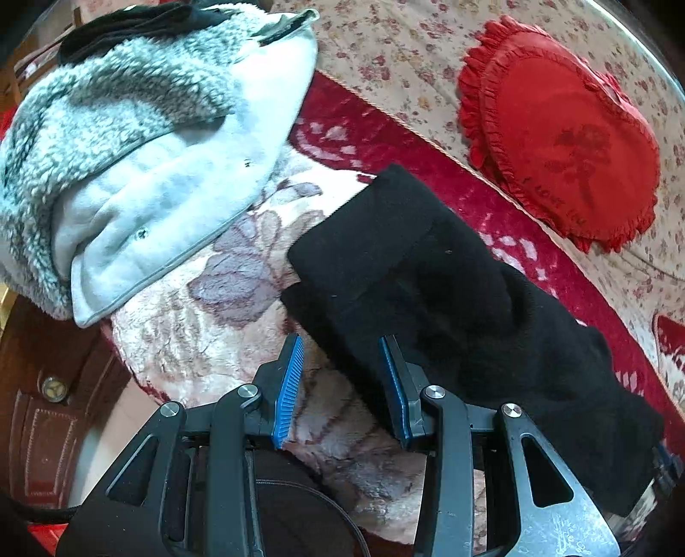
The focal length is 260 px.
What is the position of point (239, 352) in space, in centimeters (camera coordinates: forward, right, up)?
(16.9, -6.9, -5.0)

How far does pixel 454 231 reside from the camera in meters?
0.147

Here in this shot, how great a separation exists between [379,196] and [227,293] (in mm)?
131

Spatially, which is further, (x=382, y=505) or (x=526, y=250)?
(x=526, y=250)

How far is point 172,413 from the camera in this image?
0.064 meters

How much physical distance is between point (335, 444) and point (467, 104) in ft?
1.581

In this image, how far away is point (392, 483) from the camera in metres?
0.135

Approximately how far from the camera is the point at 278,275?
197 millimetres

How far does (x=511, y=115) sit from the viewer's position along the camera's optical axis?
258 mm

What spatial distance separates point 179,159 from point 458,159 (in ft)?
1.367

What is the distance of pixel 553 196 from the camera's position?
287 mm

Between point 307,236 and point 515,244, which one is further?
point 515,244

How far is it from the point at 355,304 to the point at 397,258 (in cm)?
3.6

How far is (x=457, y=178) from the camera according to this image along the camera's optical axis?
27.6cm

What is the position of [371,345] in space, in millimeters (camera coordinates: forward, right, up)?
(138, 18, -35)

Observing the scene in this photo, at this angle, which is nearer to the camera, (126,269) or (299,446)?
(299,446)

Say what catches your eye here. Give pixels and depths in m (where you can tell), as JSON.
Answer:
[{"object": "dark garment", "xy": [141, 25]}, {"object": "pants", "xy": [449, 291], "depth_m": 0.142}, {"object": "cream sheet", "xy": [406, 47]}, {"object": "plush blanket", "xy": [206, 325], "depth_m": 0.179}]

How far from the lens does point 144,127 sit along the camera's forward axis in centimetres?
14.8
